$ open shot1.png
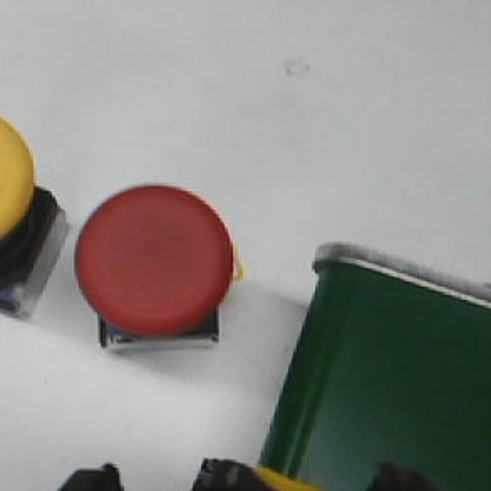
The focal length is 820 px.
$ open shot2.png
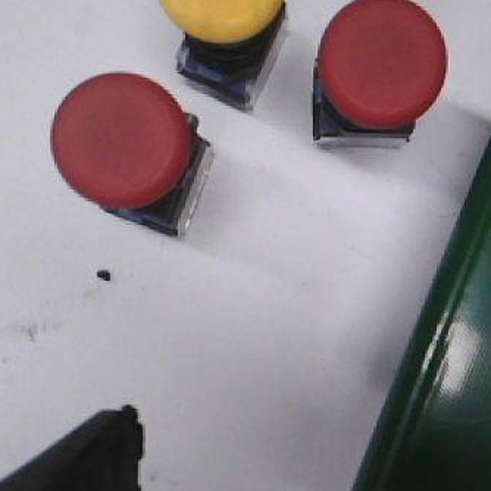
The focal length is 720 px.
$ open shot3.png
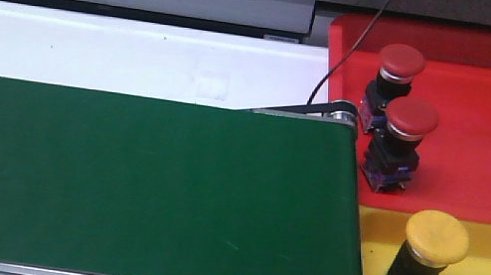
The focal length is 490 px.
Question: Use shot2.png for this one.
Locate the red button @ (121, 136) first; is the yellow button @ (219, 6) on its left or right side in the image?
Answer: Right.

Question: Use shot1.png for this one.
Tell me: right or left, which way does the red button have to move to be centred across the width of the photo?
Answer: Right.

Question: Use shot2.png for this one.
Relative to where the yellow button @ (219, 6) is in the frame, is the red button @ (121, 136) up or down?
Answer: Down.

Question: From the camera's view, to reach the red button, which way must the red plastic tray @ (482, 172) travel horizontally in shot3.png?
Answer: Left.

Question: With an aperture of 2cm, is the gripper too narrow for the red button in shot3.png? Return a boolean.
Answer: True

